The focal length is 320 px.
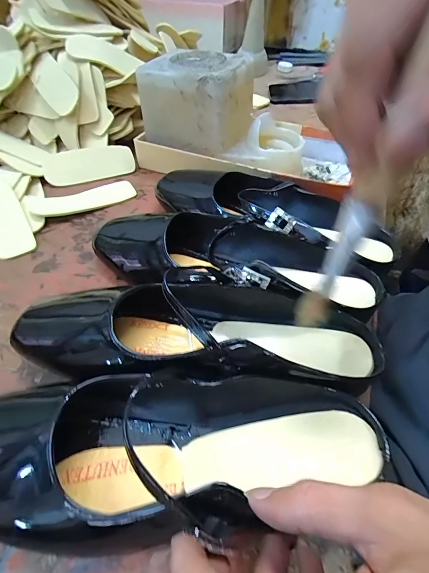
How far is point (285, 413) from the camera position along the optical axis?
0.212 meters

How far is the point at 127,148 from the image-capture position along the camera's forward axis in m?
0.439

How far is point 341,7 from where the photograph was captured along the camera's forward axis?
27.13 inches

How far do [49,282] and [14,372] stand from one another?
94mm

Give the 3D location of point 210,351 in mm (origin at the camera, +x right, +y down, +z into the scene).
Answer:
(-2, 41, 202)

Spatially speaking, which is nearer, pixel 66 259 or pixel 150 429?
pixel 150 429

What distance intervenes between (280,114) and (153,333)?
0.488m

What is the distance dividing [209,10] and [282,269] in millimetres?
716

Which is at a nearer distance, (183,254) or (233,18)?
(183,254)

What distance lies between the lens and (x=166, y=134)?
42.1cm

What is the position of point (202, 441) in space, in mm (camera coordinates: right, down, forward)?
(-8, 99, 206)

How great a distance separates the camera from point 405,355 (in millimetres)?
329

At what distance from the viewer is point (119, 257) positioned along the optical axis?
12.75 inches

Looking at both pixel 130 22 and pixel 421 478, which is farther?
pixel 130 22

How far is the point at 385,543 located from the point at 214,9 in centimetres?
91.5

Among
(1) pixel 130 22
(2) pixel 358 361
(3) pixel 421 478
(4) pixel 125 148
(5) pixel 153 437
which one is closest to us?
(5) pixel 153 437

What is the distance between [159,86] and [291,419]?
373mm

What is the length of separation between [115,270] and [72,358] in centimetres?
10.4

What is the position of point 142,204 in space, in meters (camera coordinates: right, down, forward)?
(-0.089, -0.101, 0.395)

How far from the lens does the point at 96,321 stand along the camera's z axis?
0.244 meters

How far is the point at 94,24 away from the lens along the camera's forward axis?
45.5 cm

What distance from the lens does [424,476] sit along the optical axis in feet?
0.865

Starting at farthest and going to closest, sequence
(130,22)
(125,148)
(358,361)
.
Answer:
(130,22)
(125,148)
(358,361)
